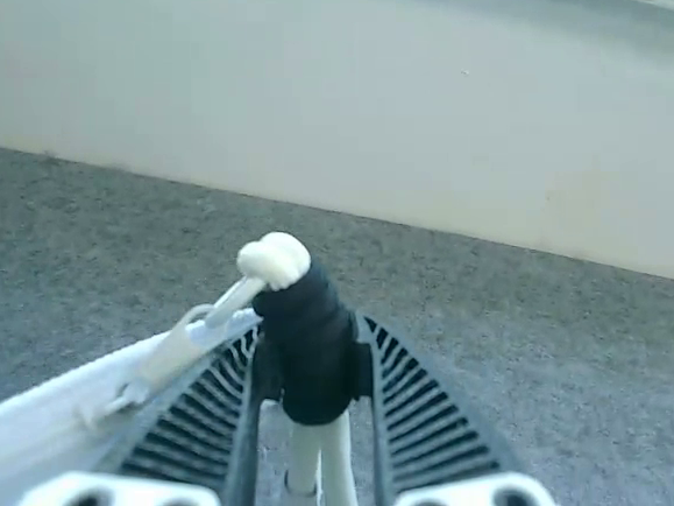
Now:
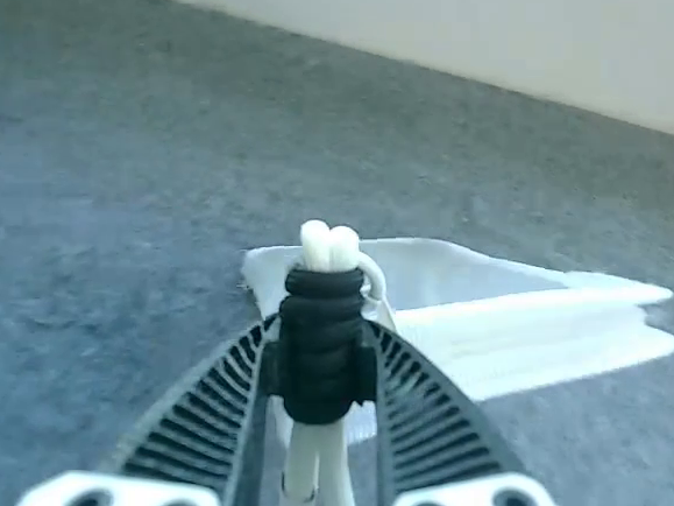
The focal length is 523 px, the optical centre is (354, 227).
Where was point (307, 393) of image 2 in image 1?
on the gripper
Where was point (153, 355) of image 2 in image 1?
out of view
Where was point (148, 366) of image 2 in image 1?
out of view
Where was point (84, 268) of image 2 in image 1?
out of view
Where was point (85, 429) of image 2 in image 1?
out of view
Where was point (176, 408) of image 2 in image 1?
on the gripper
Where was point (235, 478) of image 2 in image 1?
on the gripper
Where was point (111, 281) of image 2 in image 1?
out of view
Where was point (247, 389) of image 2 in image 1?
on the gripper
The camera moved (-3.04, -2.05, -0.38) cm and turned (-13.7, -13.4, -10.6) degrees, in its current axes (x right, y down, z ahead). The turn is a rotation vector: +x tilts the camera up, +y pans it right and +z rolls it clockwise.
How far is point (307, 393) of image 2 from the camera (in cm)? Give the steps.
Same point in image 1: it moves with the camera, so can't triangulate
Depth ~ 11.5 cm
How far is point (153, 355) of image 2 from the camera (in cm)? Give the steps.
Same point in image 1: out of view, so can't triangulate
Depth ~ 28.6 cm
